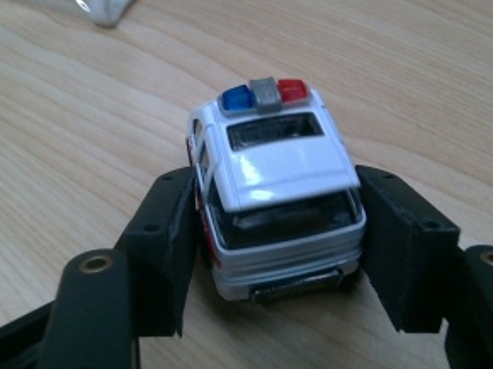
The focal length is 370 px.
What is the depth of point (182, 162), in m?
0.13
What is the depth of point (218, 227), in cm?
7.7
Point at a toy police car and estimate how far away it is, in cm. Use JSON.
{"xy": [271, 186], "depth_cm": 7.5}
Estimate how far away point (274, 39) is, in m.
0.16
